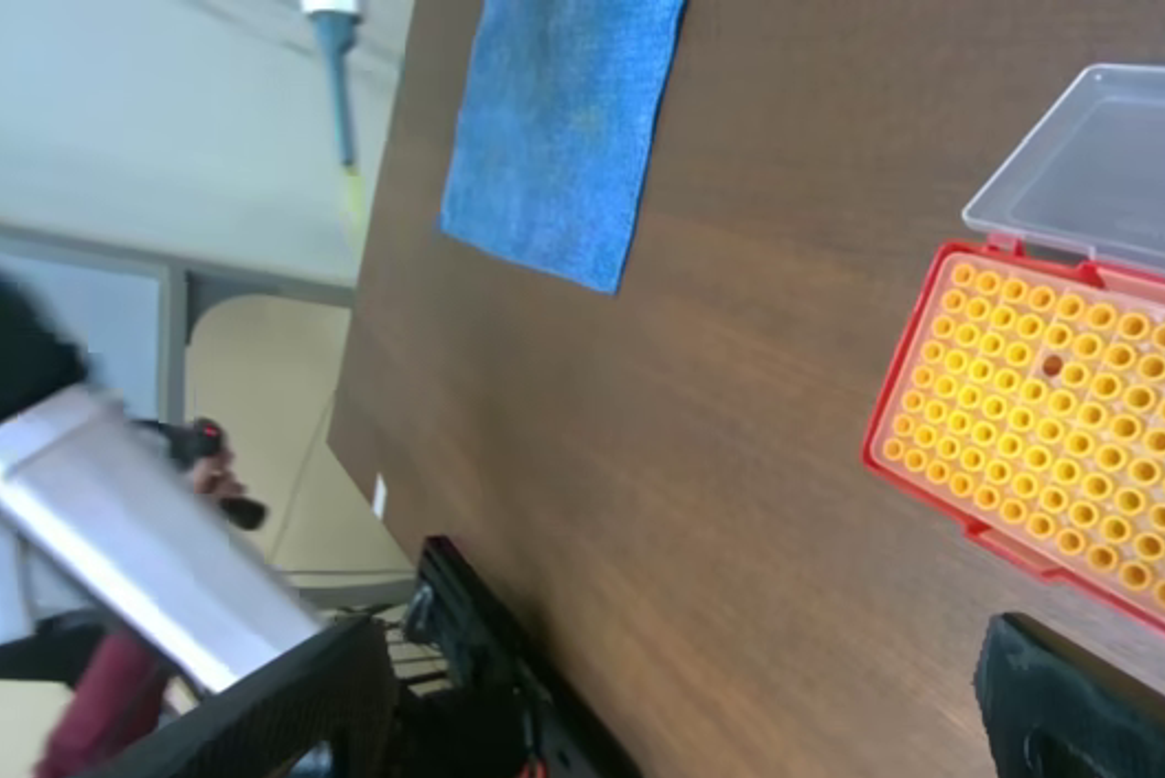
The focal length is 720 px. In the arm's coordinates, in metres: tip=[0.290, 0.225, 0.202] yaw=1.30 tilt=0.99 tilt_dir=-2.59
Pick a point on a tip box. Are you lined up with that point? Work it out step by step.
Tip box: pixel (1128, 466)
Going straight down, the gripper lands at: (1098, 558)
Gap right in the image ≈ 0.007 m
Gap up in the image ≈ 0.026 m
Image right, in the arm's axes = (cos(yaw), sin(yaw)) = (cos(1.30), sin(1.30)) = (0.267, 0.964)
Image up, in the arm's axes = (-sin(yaw), cos(yaw)) = (-0.964, 0.267)
Move = gap right × image right + gap up × image up = 0.007 × (0.267, 0.964) + 0.026 × (-0.964, 0.267) = (-0.023, 0.014) m
New position = tip + move = (0.290, 0.225) + (-0.023, 0.014) = (0.267, 0.239) m
Length of the move = √((-0.023)² + 0.014²) = 0.027 m
Lined up (within 0.02 m)? 0.027 ≥ 0.02, so no
